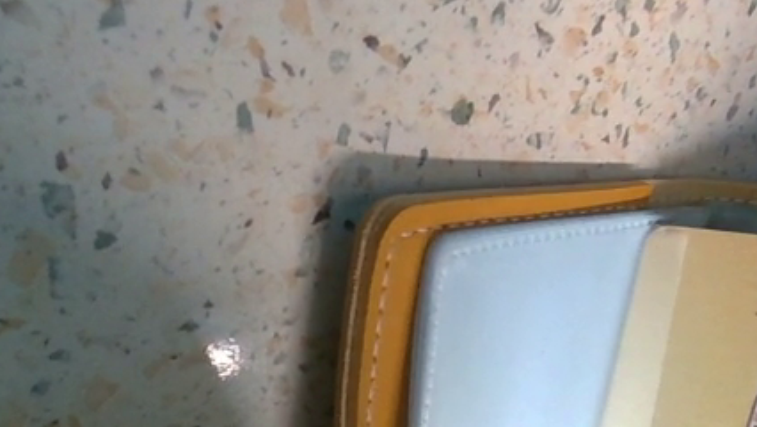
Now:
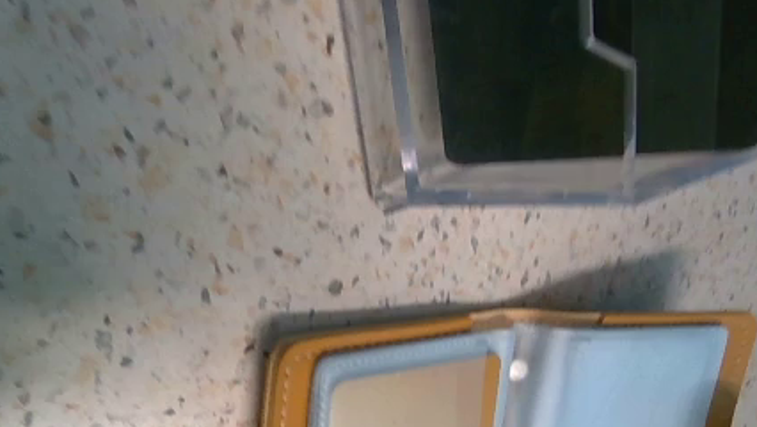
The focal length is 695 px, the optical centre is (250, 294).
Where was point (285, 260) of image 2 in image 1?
[382, 59]
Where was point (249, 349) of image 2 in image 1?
[321, 217]
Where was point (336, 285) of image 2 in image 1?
[464, 108]
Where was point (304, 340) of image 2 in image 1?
[417, 206]
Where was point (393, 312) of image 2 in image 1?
[547, 157]
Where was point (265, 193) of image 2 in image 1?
out of view
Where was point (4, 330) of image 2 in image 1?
out of view
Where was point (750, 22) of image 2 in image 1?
out of view
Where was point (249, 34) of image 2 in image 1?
out of view
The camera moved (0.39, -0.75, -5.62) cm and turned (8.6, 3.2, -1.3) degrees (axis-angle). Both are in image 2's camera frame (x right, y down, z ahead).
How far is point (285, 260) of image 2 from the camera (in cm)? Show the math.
In image 1: (382, 59)
Lens distortion: small
Corrected for the turn = (382, 59) rotated by (-8.6, -3.2, 1.3) degrees = (342, 174)
Shift in y = 174 - 260 = -86 px
Pixels from centre = 174 - 294 = -120 px
Depth = (focal length * move down - pixels from centre * move ahead) / shift = (695 * (-0.75) - (-120) * (-5.62)) / (-86) = (-521.25 - 674.4) / (-86) = -1195.65 / (-86) = 13.9 cm
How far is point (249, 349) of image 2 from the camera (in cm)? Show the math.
In image 1: (321, 217)
Lens distortion: small
Corrected for the turn = (321, 217) rotated by (-8.6, -3.2, 1.3) degrees = (282, 323)
Shift in x = 282 - 249 = 33 px
Pixels from centre = 282 - 250 = 32 px
Depth = (focal length * move right - pixels from centre * move ahead) / shift = (695 * 0.39 - 32 * (-5.62)) / 33 = (271.05 - (-179.84)) / 33 = 450.89 / 33 = 13.7 cm
